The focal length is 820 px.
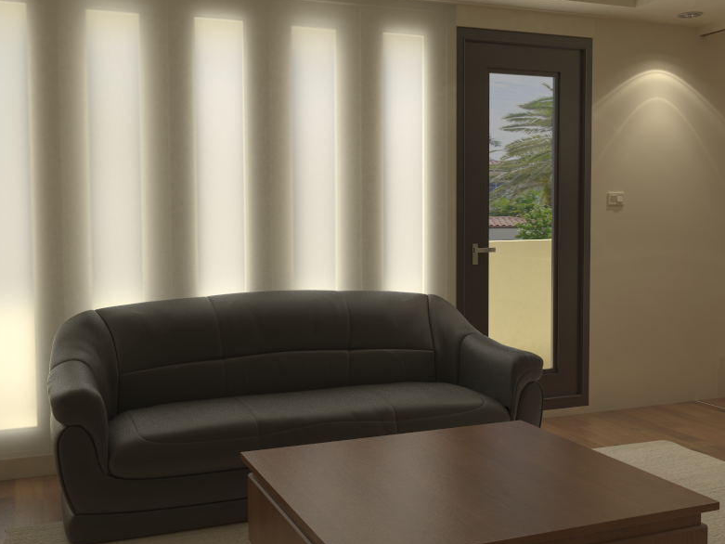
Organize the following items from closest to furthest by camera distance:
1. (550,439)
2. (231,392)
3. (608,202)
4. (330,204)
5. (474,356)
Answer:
(550,439), (231,392), (474,356), (330,204), (608,202)

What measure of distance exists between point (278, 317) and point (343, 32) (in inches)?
66.6

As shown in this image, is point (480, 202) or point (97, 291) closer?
point (97, 291)

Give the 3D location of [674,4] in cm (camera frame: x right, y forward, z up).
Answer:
(190, 503, 163)

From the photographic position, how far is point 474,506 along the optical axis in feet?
7.98

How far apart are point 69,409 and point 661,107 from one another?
14.1ft

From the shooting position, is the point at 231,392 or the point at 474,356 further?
the point at 474,356

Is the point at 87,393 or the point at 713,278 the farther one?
the point at 713,278

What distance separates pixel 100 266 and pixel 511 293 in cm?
255

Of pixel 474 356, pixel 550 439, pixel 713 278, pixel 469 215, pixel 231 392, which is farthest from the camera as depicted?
pixel 713 278

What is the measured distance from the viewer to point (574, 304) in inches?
215

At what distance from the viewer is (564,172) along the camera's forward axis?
17.6 feet

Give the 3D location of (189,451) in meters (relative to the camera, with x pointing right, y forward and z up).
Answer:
(-0.72, 3.43, -0.75)

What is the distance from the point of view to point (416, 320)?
4.54 metres

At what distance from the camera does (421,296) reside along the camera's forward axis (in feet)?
15.5

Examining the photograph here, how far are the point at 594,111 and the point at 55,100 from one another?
3.33m

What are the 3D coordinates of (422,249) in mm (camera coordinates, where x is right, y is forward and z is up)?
(363, 4962, 138)

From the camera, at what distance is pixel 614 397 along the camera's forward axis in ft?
18.4

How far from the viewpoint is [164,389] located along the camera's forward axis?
396 centimetres

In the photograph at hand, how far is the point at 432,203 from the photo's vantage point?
4965 mm

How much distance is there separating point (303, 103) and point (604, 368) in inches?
106

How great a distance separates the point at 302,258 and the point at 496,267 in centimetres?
133

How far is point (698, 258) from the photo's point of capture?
5.82 meters
